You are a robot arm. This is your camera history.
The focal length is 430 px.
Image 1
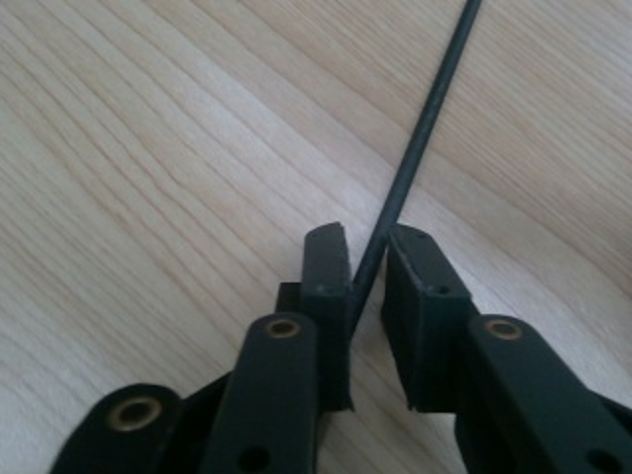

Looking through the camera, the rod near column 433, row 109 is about 125 mm away.
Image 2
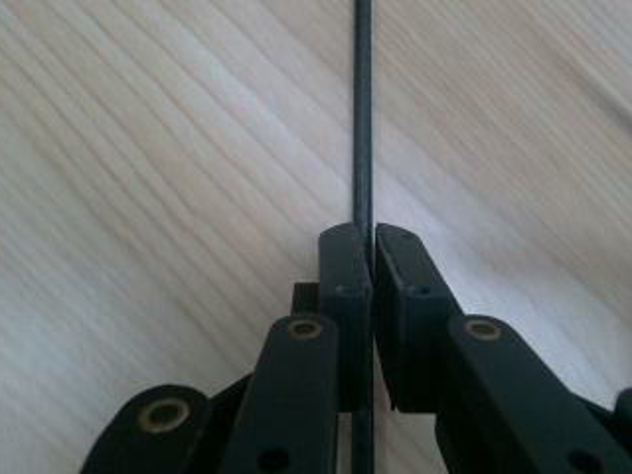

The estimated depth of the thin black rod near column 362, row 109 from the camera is 120 mm.
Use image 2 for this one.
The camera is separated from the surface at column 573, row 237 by 113 mm.
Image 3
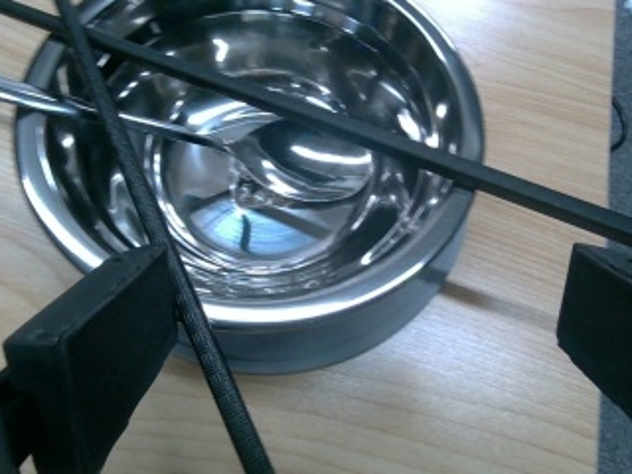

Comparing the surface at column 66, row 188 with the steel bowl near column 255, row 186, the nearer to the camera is the surface at column 66, row 188.
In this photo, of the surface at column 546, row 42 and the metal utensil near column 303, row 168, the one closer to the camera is the metal utensil near column 303, row 168.
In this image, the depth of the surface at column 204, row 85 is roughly 127 mm.
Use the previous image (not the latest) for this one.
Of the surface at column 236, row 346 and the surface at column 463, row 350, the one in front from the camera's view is the surface at column 463, row 350.
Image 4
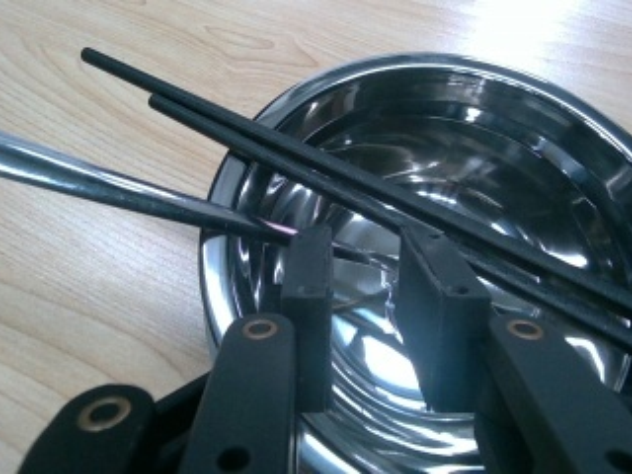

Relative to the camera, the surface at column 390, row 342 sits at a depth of 133 mm.
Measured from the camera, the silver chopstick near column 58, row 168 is 89 mm away.
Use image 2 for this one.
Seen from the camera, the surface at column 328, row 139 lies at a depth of 119 mm.
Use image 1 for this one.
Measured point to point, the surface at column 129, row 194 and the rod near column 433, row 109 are 91 mm apart.
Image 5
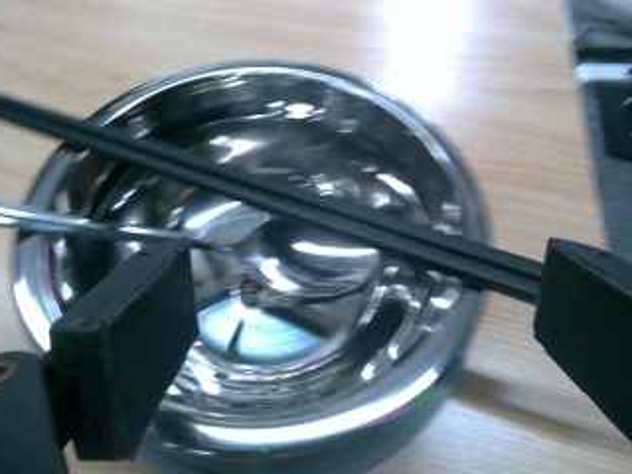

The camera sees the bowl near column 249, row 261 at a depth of 159 mm.
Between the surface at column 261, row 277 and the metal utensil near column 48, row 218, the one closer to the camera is the metal utensil near column 48, row 218.
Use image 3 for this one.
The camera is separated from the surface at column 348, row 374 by 149 mm.
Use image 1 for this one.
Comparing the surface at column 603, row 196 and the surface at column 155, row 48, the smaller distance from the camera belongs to the surface at column 603, row 196.
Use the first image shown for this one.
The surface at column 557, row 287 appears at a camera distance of 110 mm.
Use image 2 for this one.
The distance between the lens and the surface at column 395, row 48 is 123 mm.
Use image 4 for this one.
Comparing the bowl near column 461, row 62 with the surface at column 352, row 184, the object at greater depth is the bowl near column 461, row 62.
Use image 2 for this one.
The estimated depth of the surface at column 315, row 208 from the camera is 116 mm.
